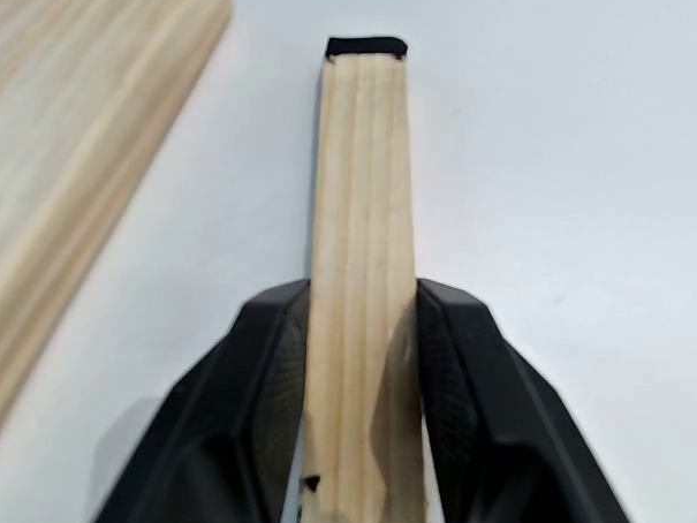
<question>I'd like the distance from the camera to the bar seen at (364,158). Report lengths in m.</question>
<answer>About 0.114 meters from the camera.</answer>
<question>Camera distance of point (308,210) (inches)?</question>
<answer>Approximately 4.5 inches.</answer>
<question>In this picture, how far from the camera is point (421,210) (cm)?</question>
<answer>Depth: 11.1 centimeters.</answer>
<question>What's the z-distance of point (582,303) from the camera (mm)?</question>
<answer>Close to 98 millimeters.</answer>
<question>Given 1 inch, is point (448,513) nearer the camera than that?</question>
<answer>no</answer>
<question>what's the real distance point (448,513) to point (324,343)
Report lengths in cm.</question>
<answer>Approximately 4.5 centimeters.</answer>
